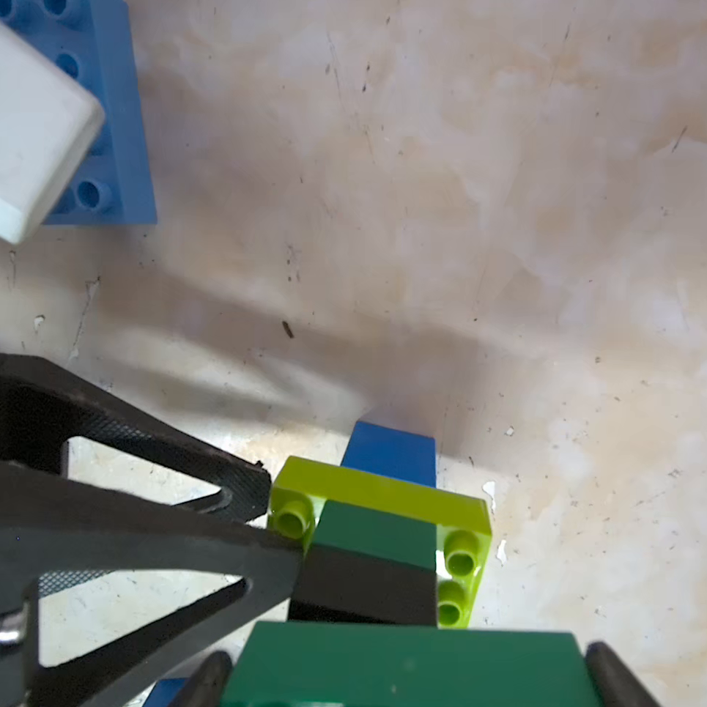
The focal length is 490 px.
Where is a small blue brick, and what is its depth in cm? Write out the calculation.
Pixel: (387, 453)
Edge pixels: (348, 443), (436, 463)
Size in the image = √((436 - 348)² + (463 - 443)²) = 90 px
Real size ≈ 3.2 cm
Distance = focal length · real size / size in the image = 490 · 3.2 / 90 = 17.4 cm
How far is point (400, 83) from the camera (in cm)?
16.0
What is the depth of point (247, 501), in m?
0.166
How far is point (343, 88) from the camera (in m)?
0.161
